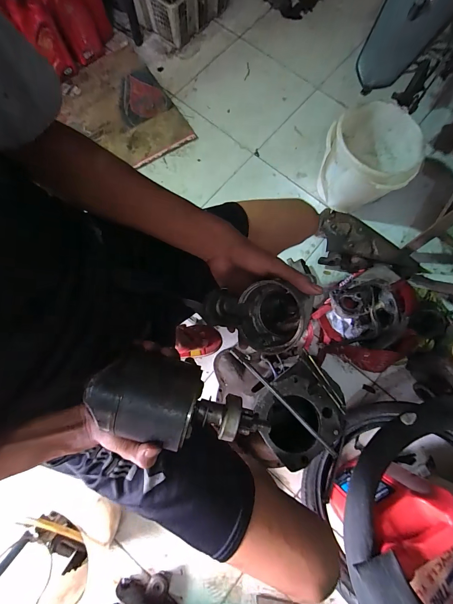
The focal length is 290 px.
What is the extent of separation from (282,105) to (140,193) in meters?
1.002

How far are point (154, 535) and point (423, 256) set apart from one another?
3.842ft

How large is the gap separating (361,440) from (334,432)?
0.349 meters

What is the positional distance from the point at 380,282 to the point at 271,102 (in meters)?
0.806

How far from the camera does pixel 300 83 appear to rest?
1105 millimetres

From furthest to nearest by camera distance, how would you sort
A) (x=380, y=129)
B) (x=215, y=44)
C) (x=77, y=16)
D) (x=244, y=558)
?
(x=215, y=44), (x=77, y=16), (x=380, y=129), (x=244, y=558)

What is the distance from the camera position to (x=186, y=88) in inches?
44.04

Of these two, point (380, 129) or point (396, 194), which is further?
point (396, 194)

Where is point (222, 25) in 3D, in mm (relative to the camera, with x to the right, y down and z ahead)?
(-15, -1088, 1151)

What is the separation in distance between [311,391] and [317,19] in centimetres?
149.8

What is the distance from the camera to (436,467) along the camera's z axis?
2.682ft

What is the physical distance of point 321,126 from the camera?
42.44 inches

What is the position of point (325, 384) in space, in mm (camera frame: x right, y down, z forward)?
(202, 167, 595)

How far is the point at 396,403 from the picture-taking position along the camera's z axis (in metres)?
0.773

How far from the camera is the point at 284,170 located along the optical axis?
3.457 ft

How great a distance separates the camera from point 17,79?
0.231 meters

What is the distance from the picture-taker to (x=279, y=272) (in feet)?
1.123

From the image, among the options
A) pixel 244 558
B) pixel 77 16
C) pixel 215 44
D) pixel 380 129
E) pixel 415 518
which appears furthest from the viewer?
pixel 215 44

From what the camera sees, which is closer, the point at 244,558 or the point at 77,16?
the point at 244,558

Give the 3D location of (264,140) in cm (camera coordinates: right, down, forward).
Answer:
(13.9, -59.4, 107.4)

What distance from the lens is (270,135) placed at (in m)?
1.077

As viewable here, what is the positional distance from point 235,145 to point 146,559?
4.304 feet

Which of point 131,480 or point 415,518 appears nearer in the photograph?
point 131,480
